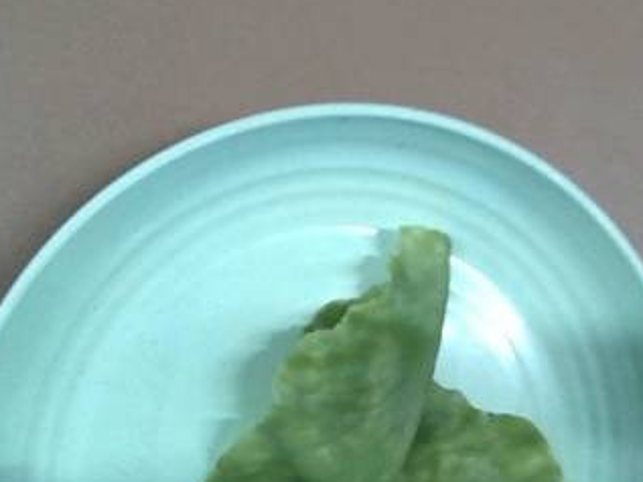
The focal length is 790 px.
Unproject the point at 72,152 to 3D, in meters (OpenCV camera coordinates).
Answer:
(-0.065, -0.023, 0.217)

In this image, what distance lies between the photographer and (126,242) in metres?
0.203

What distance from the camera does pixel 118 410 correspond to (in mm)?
209

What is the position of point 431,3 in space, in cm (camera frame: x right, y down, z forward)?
(3.4, -7.2, 23.8)

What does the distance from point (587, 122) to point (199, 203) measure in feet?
0.411

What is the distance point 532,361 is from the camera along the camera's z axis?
0.228 metres

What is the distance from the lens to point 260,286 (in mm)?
217

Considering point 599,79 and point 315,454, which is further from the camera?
point 599,79

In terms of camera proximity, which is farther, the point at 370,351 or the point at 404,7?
the point at 404,7

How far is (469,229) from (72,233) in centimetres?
10.5

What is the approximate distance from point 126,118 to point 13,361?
70mm

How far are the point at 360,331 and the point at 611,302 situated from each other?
0.075 m

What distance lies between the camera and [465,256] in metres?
0.224

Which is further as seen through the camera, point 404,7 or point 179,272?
point 404,7

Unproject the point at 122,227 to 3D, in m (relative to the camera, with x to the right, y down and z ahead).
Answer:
(-0.048, -0.003, 0.200)

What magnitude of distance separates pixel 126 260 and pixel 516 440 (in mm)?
118

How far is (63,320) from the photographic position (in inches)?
7.86

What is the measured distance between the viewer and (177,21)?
22.3cm

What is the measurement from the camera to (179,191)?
20.3 cm

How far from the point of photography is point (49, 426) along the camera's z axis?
0.203 metres

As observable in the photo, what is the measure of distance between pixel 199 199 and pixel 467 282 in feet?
0.259
